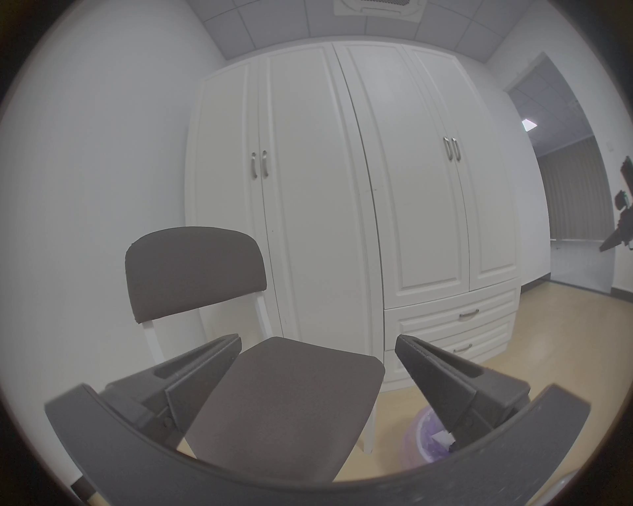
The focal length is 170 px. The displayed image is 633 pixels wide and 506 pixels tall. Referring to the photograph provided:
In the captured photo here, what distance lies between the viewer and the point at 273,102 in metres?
0.577

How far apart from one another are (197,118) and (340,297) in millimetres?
1099

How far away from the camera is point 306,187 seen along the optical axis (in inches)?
23.38

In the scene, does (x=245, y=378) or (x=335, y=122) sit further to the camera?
(x=335, y=122)

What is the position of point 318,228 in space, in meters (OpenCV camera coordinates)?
(0.007, -0.089, 0.601)

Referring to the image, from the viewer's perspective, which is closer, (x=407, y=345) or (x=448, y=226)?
(x=407, y=345)

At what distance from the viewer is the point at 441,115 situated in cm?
51.7

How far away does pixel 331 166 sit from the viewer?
0.580 m

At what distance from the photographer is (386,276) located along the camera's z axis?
59.2 cm

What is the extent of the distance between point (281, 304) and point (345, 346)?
11.95 inches

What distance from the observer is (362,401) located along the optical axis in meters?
0.233

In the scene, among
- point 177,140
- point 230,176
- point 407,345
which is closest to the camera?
point 407,345

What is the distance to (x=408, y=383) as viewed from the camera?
0.619m

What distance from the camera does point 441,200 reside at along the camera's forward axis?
21.77 inches

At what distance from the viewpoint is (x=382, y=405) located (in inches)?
21.99

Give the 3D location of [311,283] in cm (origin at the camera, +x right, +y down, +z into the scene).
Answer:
(-1.8, 10.9, 61.8)

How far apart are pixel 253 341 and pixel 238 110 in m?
1.035

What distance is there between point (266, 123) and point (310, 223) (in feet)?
1.544

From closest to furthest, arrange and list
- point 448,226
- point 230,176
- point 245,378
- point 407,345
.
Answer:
point 407,345 < point 245,378 < point 448,226 < point 230,176

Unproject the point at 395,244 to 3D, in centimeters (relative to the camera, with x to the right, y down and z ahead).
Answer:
(28.6, -3.5, 58.2)

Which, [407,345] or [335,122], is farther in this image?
[335,122]

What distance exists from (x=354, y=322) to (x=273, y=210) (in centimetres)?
51.9

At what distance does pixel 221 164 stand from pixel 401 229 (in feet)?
2.523
